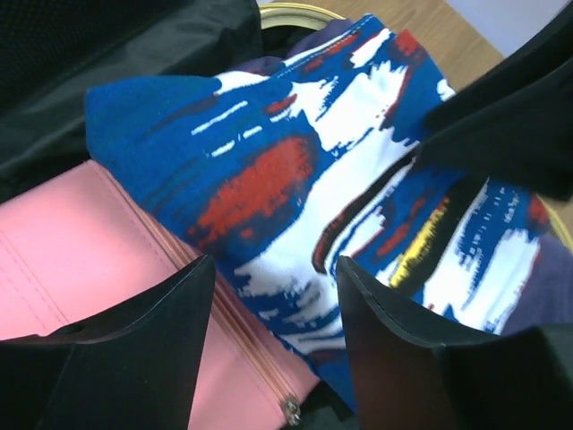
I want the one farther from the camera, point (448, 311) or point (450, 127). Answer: point (448, 311)
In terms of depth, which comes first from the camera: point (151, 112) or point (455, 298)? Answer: point (151, 112)
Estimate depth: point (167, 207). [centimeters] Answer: about 16 centimetres
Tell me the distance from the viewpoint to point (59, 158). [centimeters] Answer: about 24 centimetres
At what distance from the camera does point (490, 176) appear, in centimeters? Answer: about 20 centimetres
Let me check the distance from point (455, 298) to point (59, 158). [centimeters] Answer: about 29 centimetres
